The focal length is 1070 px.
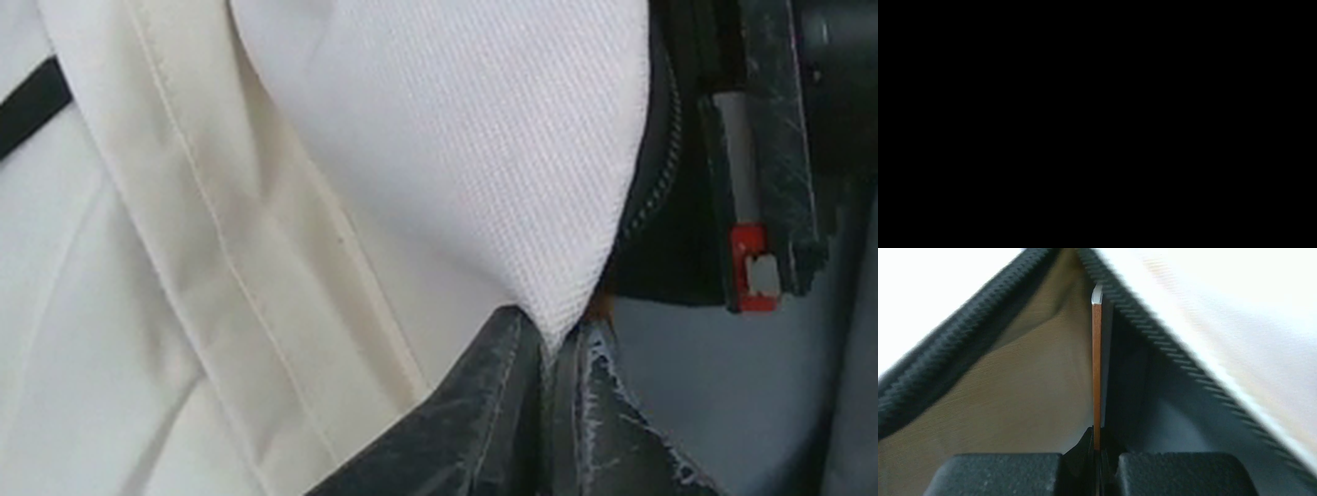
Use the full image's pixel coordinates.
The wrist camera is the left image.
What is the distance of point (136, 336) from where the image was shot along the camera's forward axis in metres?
0.261

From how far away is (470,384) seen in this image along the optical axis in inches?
4.47

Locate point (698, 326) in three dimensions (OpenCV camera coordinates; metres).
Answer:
(0.079, 0.024, 0.318)

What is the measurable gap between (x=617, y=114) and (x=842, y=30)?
7.3 cm

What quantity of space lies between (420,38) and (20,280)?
0.437 ft

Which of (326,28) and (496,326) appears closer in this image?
(496,326)

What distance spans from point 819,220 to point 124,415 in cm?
16.5

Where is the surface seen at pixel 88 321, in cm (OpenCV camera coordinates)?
(-7.8, 1.6, 26.0)

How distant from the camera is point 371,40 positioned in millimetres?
172

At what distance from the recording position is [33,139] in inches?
9.91

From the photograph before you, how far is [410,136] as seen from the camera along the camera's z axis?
6.56 inches

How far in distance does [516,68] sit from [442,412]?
6.8 cm

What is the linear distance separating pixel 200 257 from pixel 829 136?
5.62 inches

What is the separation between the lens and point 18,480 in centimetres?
26.9

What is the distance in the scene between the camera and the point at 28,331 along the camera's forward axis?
0.260 meters

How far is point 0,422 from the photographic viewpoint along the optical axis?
266 mm

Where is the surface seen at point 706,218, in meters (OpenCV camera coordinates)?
(0.057, -0.006, 0.221)

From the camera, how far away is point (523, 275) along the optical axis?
14.6 centimetres

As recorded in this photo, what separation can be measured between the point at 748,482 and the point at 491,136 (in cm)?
21.4
